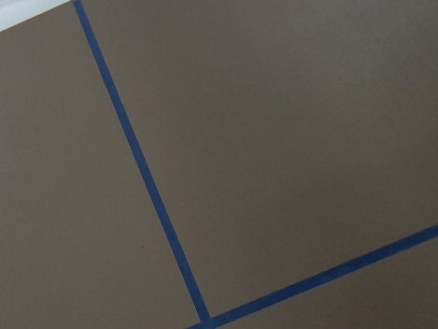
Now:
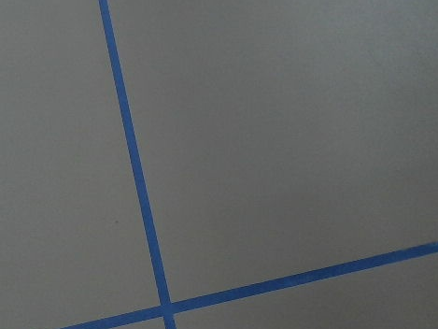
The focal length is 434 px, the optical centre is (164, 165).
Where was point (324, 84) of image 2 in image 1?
[324, 70]
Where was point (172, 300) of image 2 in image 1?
[211, 315]
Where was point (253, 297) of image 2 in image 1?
[292, 299]
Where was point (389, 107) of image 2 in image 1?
[395, 81]
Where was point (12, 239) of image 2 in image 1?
[43, 282]
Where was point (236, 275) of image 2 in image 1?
[271, 279]
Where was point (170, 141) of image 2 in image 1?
[180, 156]
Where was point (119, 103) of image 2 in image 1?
[122, 127]
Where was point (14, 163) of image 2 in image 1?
[31, 205]
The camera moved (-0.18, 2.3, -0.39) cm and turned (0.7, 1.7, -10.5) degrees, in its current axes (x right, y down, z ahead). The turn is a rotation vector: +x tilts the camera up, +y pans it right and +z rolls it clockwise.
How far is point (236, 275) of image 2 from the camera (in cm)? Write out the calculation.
Same point in image 1: (271, 279)
Lens distortion: small
Without the rotation = (271, 279) rotated by (-0.7, -1.7, 10.5) degrees = (235, 300)
Parallax in y = 300 - 275 = 25 px
Pixels from centre = 300 - 165 = 135 px
Depth = (focal length * move down - pixels from centre * move ahead) / parallax = (434 * 2.3 - 135 * (-0.39)) / 25 = (998.2 - (-52.65)) / 25 = 1050.85 / 25 = 42.0 cm
